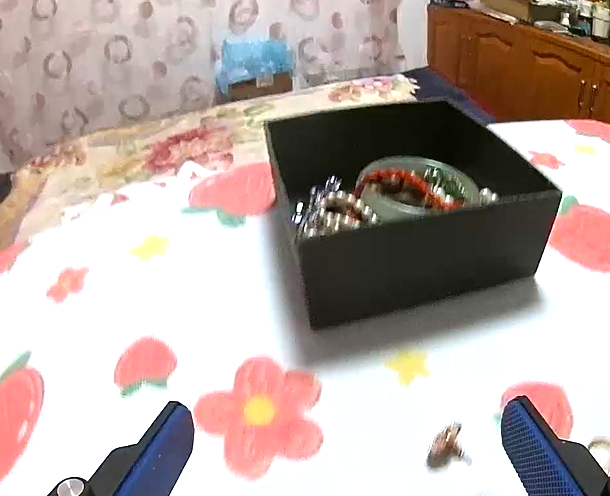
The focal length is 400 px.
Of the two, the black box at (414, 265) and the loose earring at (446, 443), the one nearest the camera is the loose earring.
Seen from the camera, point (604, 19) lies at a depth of 113.8 cm.
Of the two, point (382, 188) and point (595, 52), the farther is point (595, 52).
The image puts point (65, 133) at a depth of 175.5 cm.
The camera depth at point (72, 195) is 91.6 cm.
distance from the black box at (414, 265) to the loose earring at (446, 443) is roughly 7.6 cm
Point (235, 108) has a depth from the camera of 124.4 cm.
